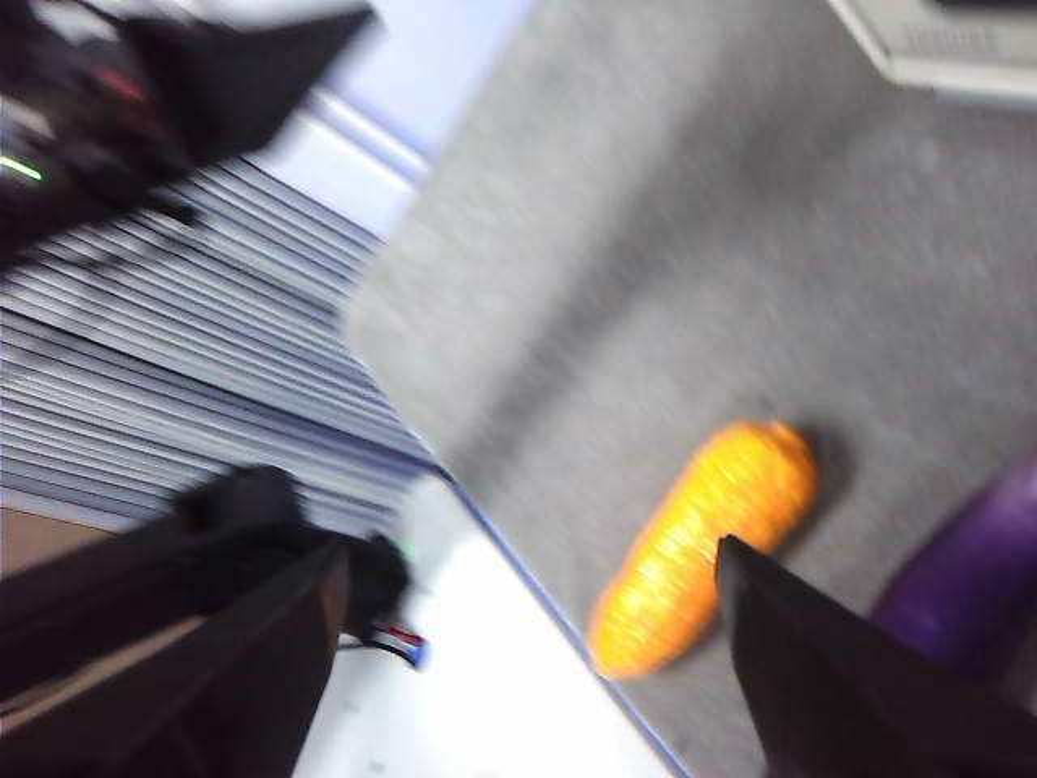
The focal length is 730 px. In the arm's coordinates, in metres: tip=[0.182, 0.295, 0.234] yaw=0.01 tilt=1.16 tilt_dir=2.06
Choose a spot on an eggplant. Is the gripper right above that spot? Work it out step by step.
Eggplant: pixel (974, 569)
Going straight down, the gripper lands at: (990, 714)
Error right in the image ≈ 0.013 m (as if seen from straight overhead; perspective puts the point's pixel left of the landing spot)
Error up in the image ≈ 0.043 m
Image right, in the arm's axes = (cos(yaw), sin(yaw)) = (cos(0.01), sin(0.01)) = (1.000, 0.010)
Image up, in the arm's axes = (-sin(yaw), cos(yaw)) = (-0.010, 1.000)
Move = error right × image right + error up × image up = 0.013 × (1.000, 0.010) + 0.043 × (-0.010, 1.000) = (0.013, 0.043) m
New position = tip + move = (0.182, 0.295) + (0.013, 0.043) = (0.195, 0.338) m
Length of the move = √(0.013² + 0.043²) = 0.045 m
Lined up (within 0.02 m)? 0.045 ≥ 0.02, so no
